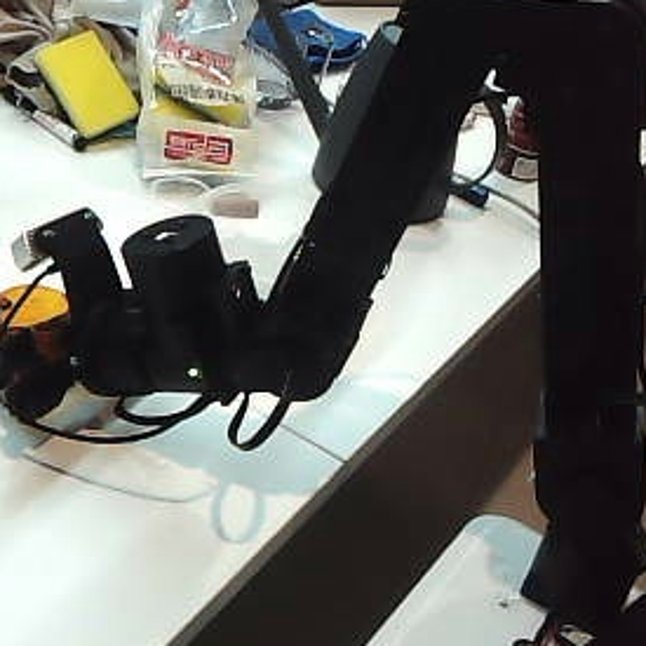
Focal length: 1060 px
Is the breadth of the yellow sponge smaller than 30 millimetres? Answer yes or no. Answer: No
How long is the yellow sponge physically? Report lengths in millimeters. Leave out the unit. Answer: 107
Say how far the yellow sponge at (81, 76) is from the plastic bag at (196, 71). Report lengths in millimeters. Leave out the unit. Answer: 123
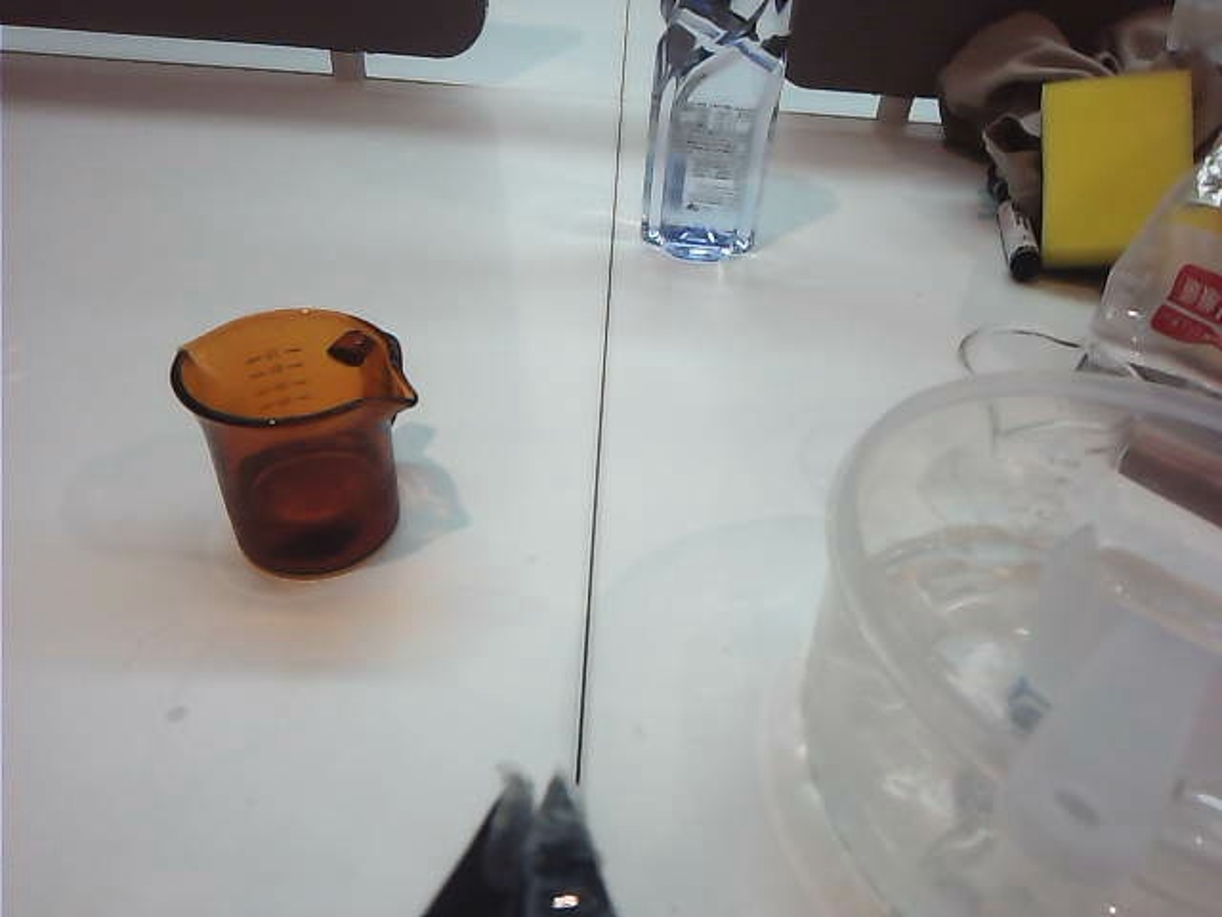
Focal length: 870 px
Is the breadth of the small amber measuring cup smaller than 40 millimetres? Answer yes or no. Answer: No
How long is the small amber measuring cup physically? Report lengths in millimeters. Leave out the unit. Answer: 80
Say how far the sponge at (1117, 132) is from the small amber measuring cup at (294, 392). Report lengths in millimeters. Leave out the unit. Answer: 419
